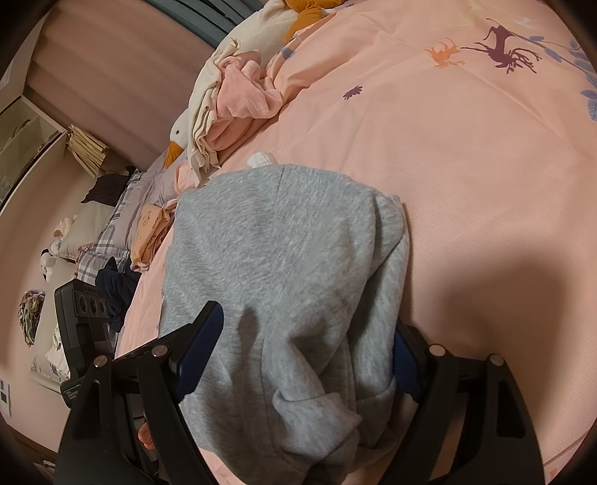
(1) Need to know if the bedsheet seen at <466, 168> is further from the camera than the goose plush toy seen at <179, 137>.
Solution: No.
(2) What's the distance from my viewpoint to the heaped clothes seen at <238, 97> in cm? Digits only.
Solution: 30.3
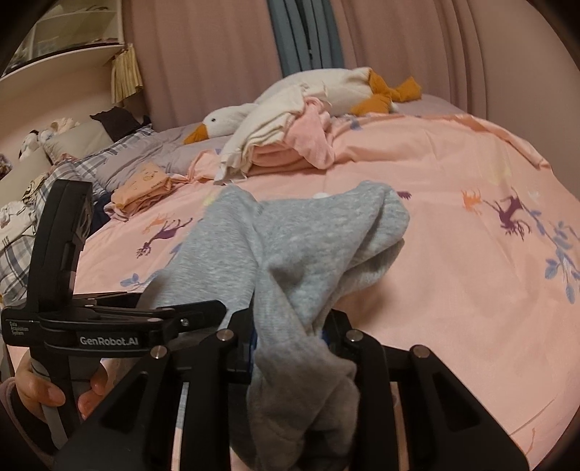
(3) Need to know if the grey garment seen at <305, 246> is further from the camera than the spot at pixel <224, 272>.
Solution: No.
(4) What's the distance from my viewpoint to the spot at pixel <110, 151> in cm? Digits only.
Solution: 81.2
